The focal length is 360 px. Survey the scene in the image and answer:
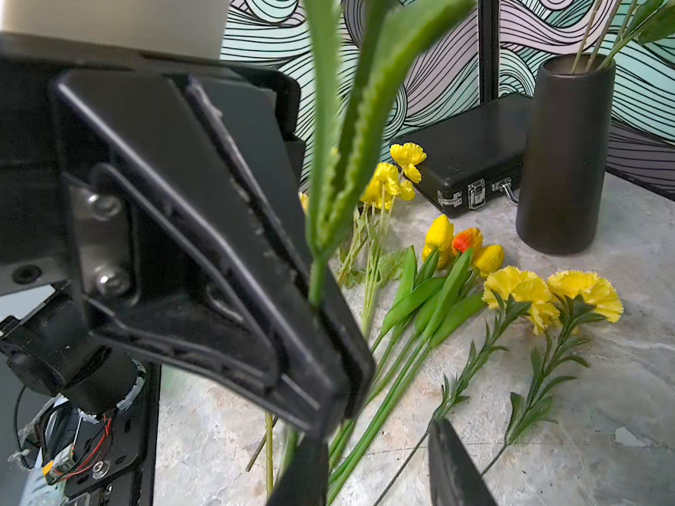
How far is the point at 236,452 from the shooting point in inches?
14.82

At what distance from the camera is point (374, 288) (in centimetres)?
47.4

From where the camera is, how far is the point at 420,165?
58.4 cm

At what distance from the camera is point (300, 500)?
71mm

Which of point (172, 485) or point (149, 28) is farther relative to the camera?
point (172, 485)

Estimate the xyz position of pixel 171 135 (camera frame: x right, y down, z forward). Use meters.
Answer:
(-0.032, -0.022, 0.073)

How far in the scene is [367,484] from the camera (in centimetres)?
32.2

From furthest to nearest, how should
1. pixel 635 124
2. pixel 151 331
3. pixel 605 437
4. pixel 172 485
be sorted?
1. pixel 635 124
2. pixel 172 485
3. pixel 605 437
4. pixel 151 331

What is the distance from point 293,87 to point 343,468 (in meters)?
0.32

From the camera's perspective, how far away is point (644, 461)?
276 millimetres

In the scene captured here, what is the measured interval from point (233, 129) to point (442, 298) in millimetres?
369

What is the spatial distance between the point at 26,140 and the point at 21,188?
0.01m

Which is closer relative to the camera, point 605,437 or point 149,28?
point 149,28

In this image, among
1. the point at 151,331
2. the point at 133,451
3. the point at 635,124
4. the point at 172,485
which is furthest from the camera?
the point at 635,124

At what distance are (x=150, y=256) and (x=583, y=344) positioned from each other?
41.7cm

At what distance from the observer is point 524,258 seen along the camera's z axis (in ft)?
1.52

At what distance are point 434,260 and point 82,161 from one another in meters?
0.41

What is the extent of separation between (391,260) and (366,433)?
0.710ft

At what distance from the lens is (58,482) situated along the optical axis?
0.39 meters

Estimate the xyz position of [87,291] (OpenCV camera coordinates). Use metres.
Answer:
(-0.059, 0.008, 0.094)

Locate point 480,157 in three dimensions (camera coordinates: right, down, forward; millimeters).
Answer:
(231, -143, 552)

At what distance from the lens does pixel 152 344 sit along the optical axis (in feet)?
0.30
